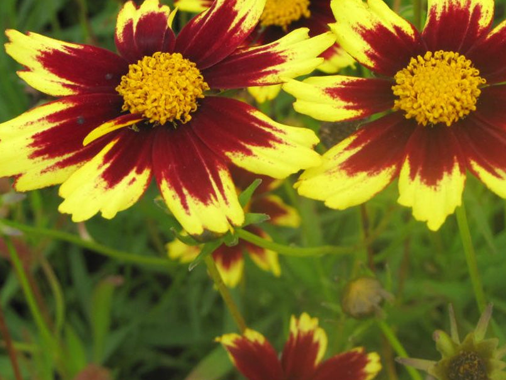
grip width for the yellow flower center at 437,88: 1.3cm
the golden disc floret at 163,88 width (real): 1.3cm
